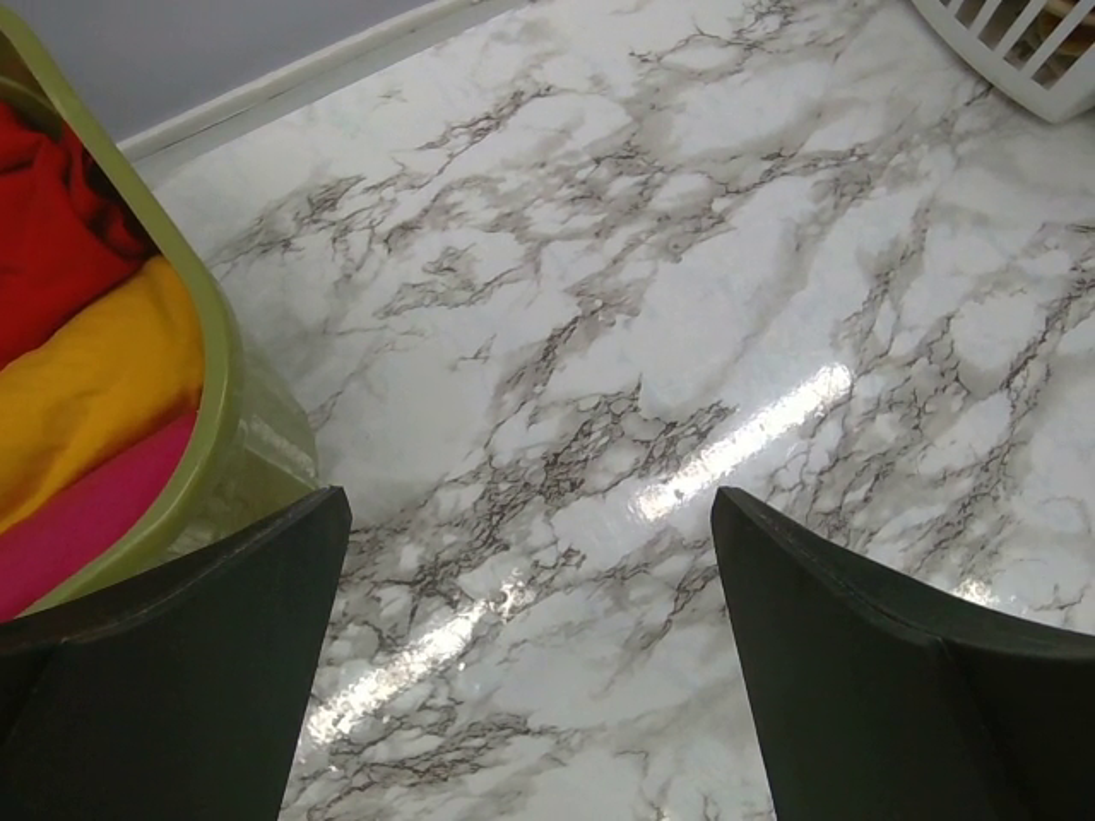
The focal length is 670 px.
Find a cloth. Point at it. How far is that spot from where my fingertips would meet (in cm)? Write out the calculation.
Where the fingertips would meet: at (523, 503), depth ≈ 14.9 cm
Cloth: at (120, 372), depth ≈ 29.6 cm
Forward = object depth - fingertip depth = 29.6 - 14.9 = 14.7 cm
Right of the fingertips ≈ -18.6 cm
Down from the fingertips ≈ -4.0 cm
Total distance = √(forward² + right² + down²) = √(14.7² + (-18.6)² + (-4.0)²) = 24.0 cm
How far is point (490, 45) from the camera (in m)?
0.466
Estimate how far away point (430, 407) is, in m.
0.390
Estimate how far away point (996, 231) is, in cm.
42.5
